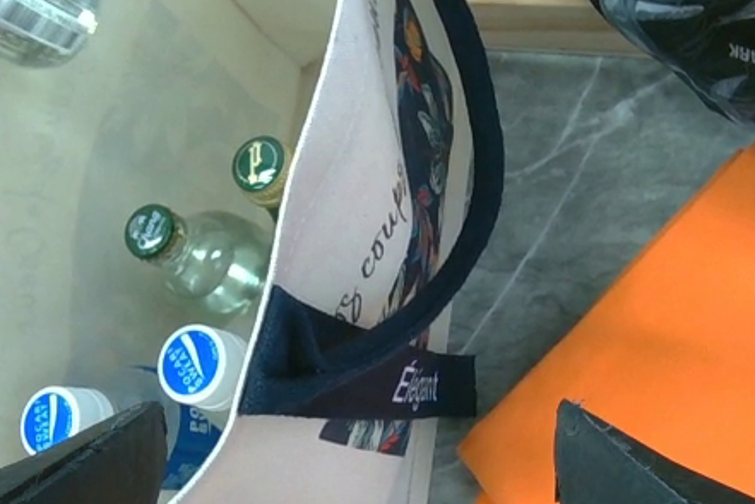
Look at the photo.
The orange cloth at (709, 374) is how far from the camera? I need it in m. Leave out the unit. 0.345
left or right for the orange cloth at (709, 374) right
